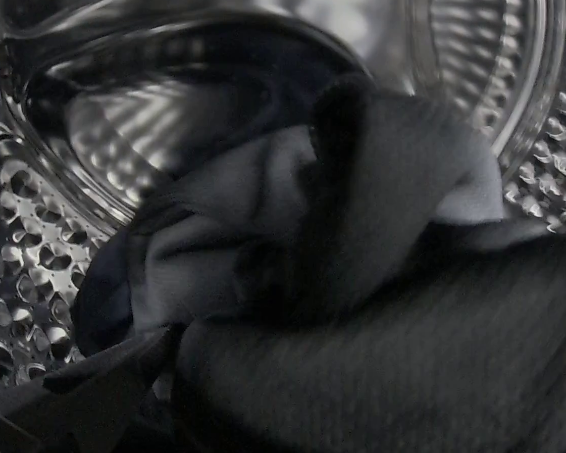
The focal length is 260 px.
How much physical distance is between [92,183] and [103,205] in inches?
0.85

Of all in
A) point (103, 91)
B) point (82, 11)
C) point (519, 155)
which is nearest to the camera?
point (82, 11)

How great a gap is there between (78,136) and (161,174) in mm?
81

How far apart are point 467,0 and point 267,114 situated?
20.3 centimetres

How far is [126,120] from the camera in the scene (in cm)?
17.9

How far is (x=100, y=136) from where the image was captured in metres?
0.182

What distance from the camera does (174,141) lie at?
0.632 ft

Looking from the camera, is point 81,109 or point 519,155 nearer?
point 81,109

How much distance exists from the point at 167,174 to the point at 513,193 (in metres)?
0.340

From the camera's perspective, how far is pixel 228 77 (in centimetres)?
15.9

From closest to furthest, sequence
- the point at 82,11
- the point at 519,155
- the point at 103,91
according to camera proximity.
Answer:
the point at 82,11 < the point at 103,91 < the point at 519,155

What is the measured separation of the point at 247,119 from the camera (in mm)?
182

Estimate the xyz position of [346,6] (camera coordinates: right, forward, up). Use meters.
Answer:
(0.038, 0.124, 0.133)

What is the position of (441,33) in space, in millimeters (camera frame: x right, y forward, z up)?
(123, 149, 147)

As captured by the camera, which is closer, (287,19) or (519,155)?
(287,19)

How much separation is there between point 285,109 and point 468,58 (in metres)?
0.173

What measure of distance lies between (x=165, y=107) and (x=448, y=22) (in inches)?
9.26

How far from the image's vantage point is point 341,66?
13.9cm

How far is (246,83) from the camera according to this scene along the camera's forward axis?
163 millimetres

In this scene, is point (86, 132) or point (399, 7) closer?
point (399, 7)

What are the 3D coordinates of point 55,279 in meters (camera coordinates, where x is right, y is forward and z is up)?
(-0.152, 0.142, -0.039)

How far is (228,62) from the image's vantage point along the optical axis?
149 millimetres

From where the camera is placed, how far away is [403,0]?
0.397ft
